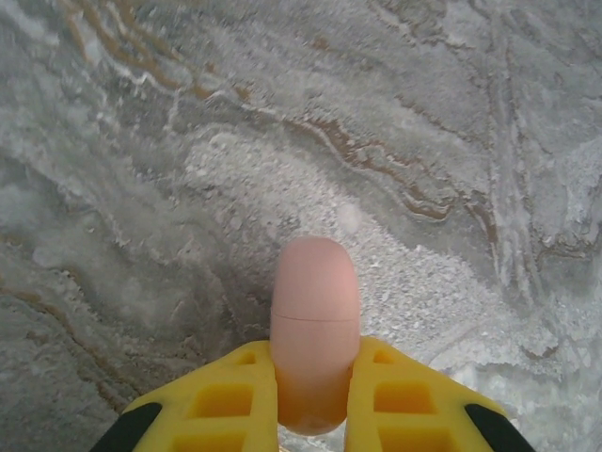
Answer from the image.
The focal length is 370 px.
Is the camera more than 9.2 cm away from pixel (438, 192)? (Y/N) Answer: Y.
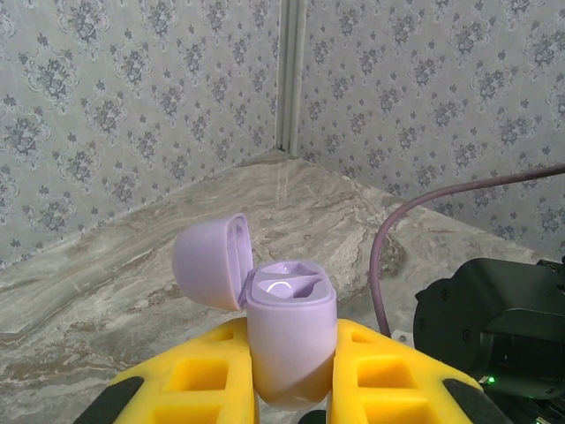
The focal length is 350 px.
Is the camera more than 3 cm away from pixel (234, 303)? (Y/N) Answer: Y.
